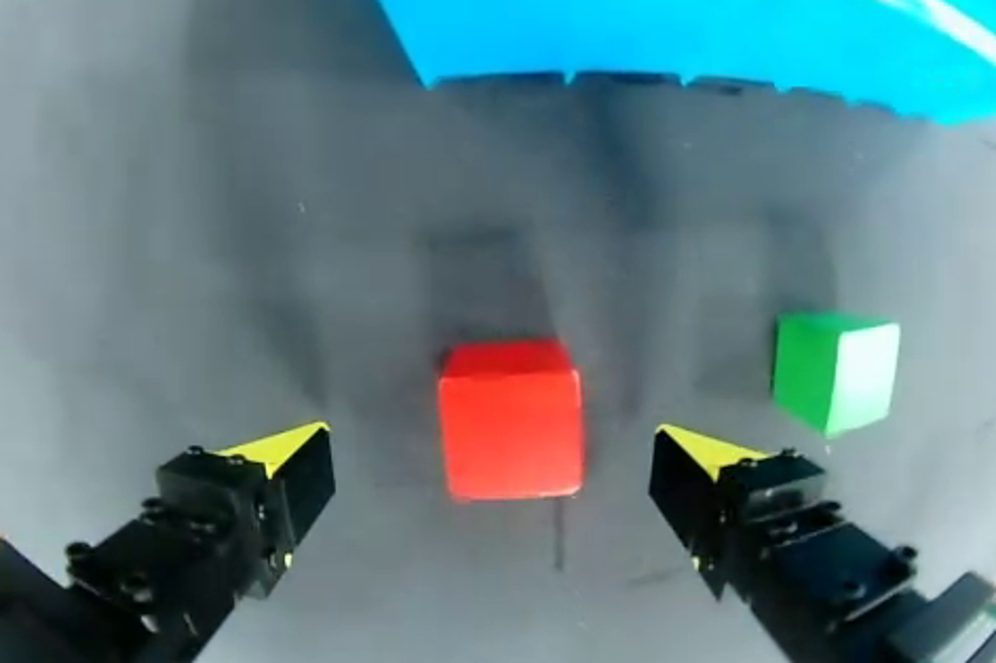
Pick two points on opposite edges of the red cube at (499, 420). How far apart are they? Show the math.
Physical size ≈ 2.9 cm
Endpoints: (442, 420), (581, 420)
Size in pixels = 581 - 442 = 139 px
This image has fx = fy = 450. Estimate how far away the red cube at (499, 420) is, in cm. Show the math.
Depth = focal length · physical size / size in pixels = 450 · 2.9 / 139 = 9.4 cm
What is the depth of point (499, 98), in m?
0.111
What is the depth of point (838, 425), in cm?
8.5
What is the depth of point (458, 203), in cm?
11.2
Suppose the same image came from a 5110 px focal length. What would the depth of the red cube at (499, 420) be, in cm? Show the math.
Depth = focal length · physical size / size in pixels = 5110 · 2.9 / 139 = 106.6 cm
